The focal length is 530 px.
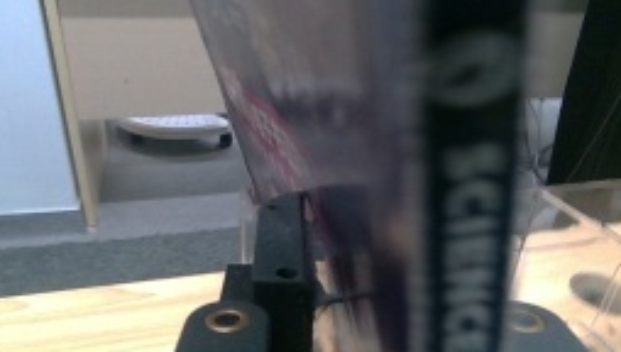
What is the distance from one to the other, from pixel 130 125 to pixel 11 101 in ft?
2.081

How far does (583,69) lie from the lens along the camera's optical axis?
1.554 metres

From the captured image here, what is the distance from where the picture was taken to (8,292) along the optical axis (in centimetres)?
127.7

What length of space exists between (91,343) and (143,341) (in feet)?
0.108

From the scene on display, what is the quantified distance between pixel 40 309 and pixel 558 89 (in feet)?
5.784

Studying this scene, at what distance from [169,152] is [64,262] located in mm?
708

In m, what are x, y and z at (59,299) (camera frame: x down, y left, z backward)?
(0.088, 0.179, -0.366)

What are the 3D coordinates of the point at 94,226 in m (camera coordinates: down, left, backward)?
(0.150, 0.648, -1.554)

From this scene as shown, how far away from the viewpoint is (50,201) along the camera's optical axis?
1.488 metres

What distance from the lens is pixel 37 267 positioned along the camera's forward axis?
1.365m

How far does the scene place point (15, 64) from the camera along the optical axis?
130.0 centimetres

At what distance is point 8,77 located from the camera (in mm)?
1307

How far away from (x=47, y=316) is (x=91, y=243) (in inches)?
48.08

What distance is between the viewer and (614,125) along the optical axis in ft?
4.957

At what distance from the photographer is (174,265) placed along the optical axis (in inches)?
56.05

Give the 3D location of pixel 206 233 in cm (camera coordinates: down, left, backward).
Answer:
(17.2, 31.1, -156.7)

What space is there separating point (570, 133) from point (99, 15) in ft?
4.459

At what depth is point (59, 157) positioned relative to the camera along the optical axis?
1438 mm
